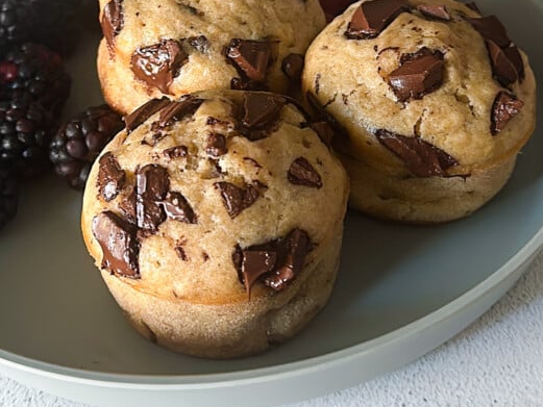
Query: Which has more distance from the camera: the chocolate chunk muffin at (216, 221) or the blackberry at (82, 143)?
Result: the blackberry
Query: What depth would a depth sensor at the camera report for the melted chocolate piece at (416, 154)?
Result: Looks like 37.8 cm.
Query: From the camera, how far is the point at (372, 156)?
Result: Close to 38.3 cm.
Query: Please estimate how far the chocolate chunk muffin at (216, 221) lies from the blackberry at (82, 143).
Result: ~7.3 cm
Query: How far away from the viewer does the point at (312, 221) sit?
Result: The camera is 35.7 cm from the point at (312, 221).
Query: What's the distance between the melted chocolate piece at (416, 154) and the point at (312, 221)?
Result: Approximately 3.7 cm.
